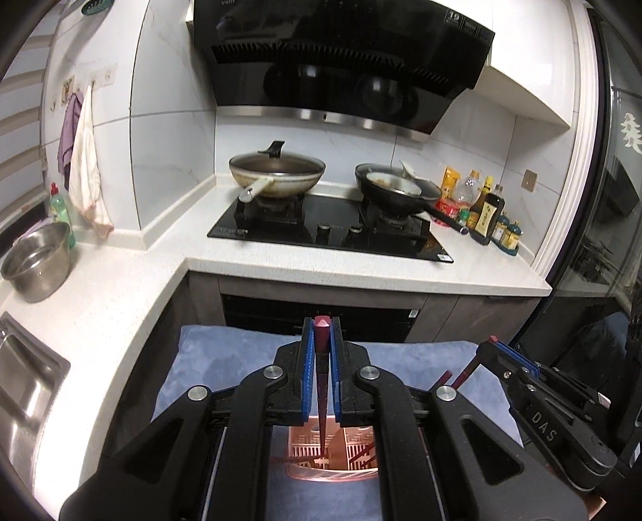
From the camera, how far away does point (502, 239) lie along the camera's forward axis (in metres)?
0.914

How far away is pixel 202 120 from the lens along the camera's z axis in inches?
29.46

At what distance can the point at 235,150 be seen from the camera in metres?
0.956

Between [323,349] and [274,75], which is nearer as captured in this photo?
[323,349]

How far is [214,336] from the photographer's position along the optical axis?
0.444m

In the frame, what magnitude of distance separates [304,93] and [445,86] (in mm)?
507

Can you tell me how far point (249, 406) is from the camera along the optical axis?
0.204ft

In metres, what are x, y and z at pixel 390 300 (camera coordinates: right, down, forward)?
(0.193, 0.112, 0.667)

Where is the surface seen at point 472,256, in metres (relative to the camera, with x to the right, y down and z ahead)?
(0.553, -0.016, 0.788)

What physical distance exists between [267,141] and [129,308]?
838 millimetres

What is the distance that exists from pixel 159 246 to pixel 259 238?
0.953ft

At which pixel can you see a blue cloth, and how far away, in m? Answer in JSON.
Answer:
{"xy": [225, 361], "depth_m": 0.405}

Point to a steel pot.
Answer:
(38, 261)

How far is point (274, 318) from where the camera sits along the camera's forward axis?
0.695 metres

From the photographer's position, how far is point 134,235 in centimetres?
51.3

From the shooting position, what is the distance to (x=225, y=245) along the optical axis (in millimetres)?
624

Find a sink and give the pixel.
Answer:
(24,385)

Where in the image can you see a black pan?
(395, 188)

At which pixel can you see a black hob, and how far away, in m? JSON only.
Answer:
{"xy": [313, 229], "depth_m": 0.761}

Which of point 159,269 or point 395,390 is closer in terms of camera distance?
point 395,390

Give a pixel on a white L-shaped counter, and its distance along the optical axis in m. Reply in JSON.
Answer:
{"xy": [321, 265], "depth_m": 0.610}

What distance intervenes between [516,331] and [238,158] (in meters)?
1.333

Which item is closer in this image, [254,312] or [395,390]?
[395,390]
